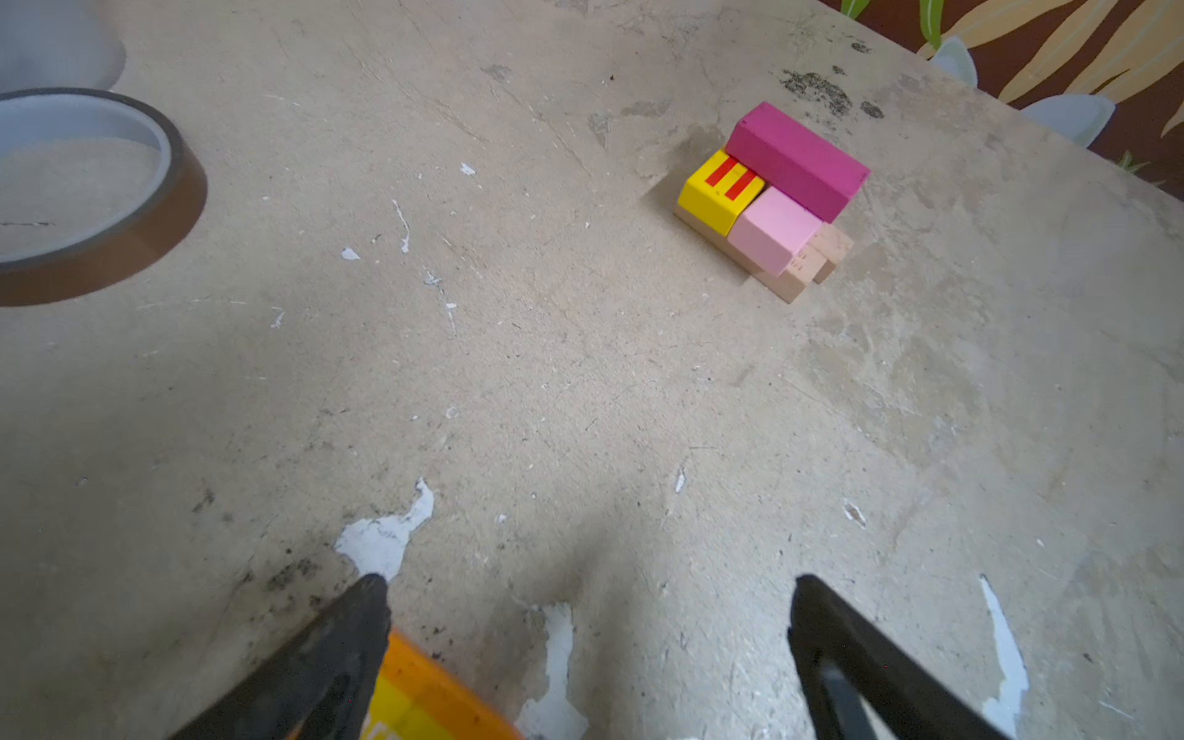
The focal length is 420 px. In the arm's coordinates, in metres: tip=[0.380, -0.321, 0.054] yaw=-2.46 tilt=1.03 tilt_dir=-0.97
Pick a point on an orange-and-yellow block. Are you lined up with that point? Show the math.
Orange-and-yellow block: at (429, 692)
Spot straight below the gripper: (566, 615)
Error right in the image ≈ -0.035 m
Error up in the image ≈ -0.016 m
Image right, in the arm's axes = (cos(yaw), sin(yaw)) = (cos(-2.46), sin(-2.46)) = (-0.777, -0.630)
Image up, in the arm's axes = (-sin(yaw), cos(yaw)) = (0.630, -0.777)
Move = error right × image right + error up × image up = -0.035 × (-0.777, -0.630) + (-0.016) × (0.630, -0.777) = (0.017, 0.034) m
New position = tip + move = (0.380, -0.321) + (0.017, 0.034) = (0.397, -0.287) m
Length of the move = √(0.017² + 0.034²) = 0.038 m
Lined up (within 0.02 m)? 0.038 ≥ 0.02, so no
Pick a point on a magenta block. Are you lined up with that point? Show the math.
Magenta block: at (794, 160)
Spot straight below the gripper: (566, 615)
Error right in the image ≈ 0.093 m
Error up in the image ≈ 0.164 m
Image right, in the arm's axes = (cos(yaw), sin(yaw)) = (cos(-2.46), sin(-2.46)) = (-0.777, -0.630)
Image up, in the arm's axes = (-sin(yaw), cos(yaw)) = (0.630, -0.777)
Move = error right × image right + error up × image up = 0.093 × (-0.777, -0.630) + 0.164 × (0.630, -0.777) = (0.031, -0.186) m
New position = tip + move = (0.380, -0.321) + (0.031, -0.186) = (0.411, -0.507) m
Length of the move = √(0.031² + (-0.186)²) = 0.189 m
Lined up (within 0.02 m)? 0.189 ≥ 0.02, so no
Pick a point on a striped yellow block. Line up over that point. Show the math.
Striped yellow block: at (720, 188)
Spot straight below the gripper: (566, 615)
Error right in the image ≈ 0.063 m
Error up in the image ≈ 0.159 m
Image right, in the arm's axes = (cos(yaw), sin(yaw)) = (cos(-2.46), sin(-2.46)) = (-0.777, -0.630)
Image up, in the arm's axes = (-sin(yaw), cos(yaw)) = (0.630, -0.777)
Move = error right × image right + error up × image up = 0.063 × (-0.777, -0.630) + 0.159 × (0.630, -0.777) = (0.051, -0.163) m
New position = tip + move = (0.380, -0.321) + (0.051, -0.163) = (0.431, -0.484) m
Length of the move = √(0.051² + (-0.163)²) = 0.171 m
Lined up to begin with (within 0.02 m)? 0.171 ≥ 0.02, so no
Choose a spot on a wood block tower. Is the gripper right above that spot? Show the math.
Wood block tower: at (768, 204)
Spot straight below the gripper: (566, 615)
Error right in the image ≈ 0.085 m
Error up in the image ≈ 0.152 m
Image right, in the arm's axes = (cos(yaw), sin(yaw)) = (cos(-2.46), sin(-2.46)) = (-0.777, -0.630)
Image up, in the arm's axes = (-sin(yaw), cos(yaw)) = (0.630, -0.777)
Move = error right × image right + error up × image up = 0.085 × (-0.777, -0.630) + 0.152 × (0.630, -0.777) = (0.030, -0.172) m
New position = tip + move = (0.380, -0.321) + (0.030, -0.172) = (0.410, -0.493) m
Length of the move = √(0.030² + (-0.172)²) = 0.175 m
Lined up (within 0.02 m)? 0.175 ≥ 0.02, so no
